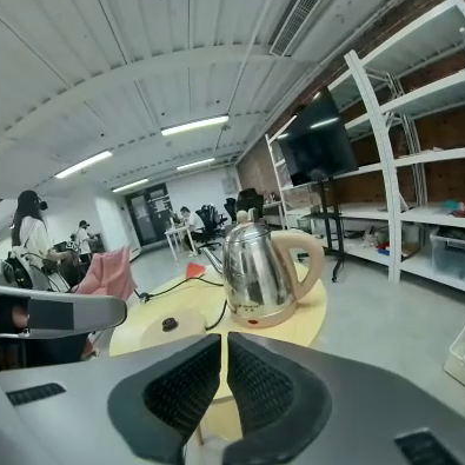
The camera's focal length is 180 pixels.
* **3D dist the handle at x=286, y=240 to the kettle at x=265, y=289:** 3.8 inches
* **camera depth of the kettle at x=265, y=289:** 12.4 inches
* **true width of the handle at x=286, y=240:** 3.0 inches
